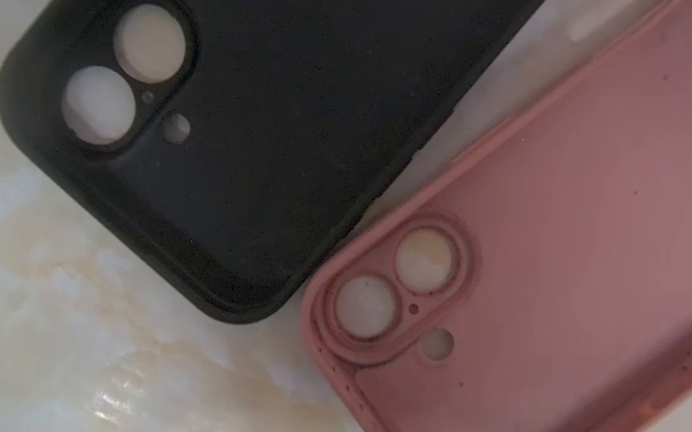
camera-to-empty black phone case near (339, 46) distance	10.3 centimetres.
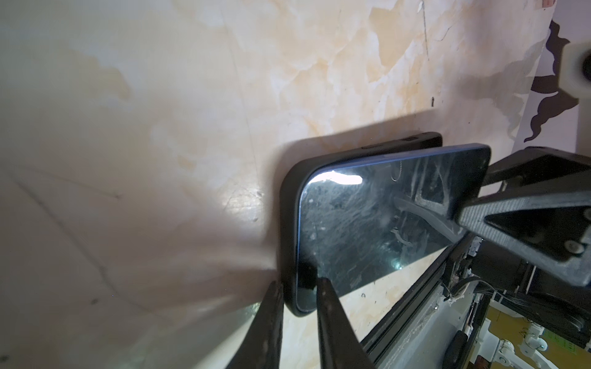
camera-to-phone case near (289, 197) distance	8.1 centimetres.
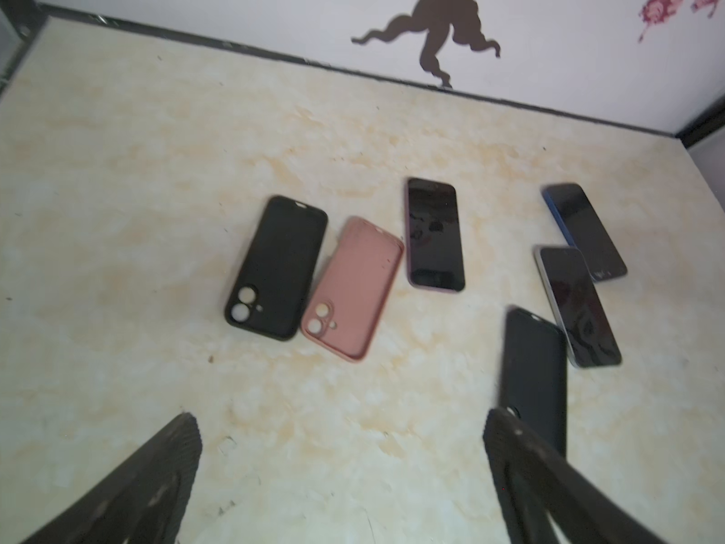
camera-to-black case near (276, 269) distance	31.9 centimetres.
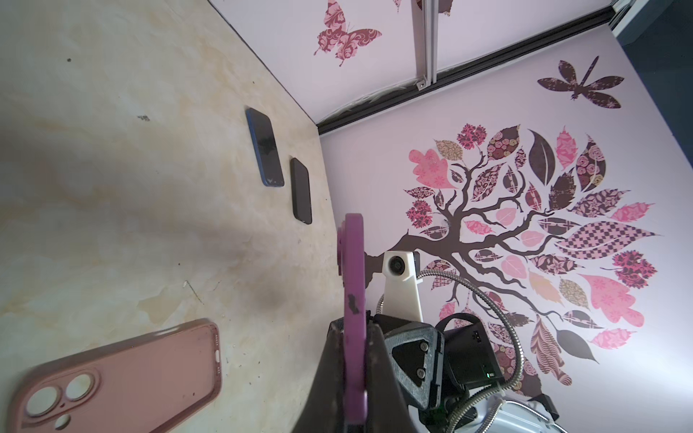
camera-to-pixel (210, 69) distance	40.0 centimetres.
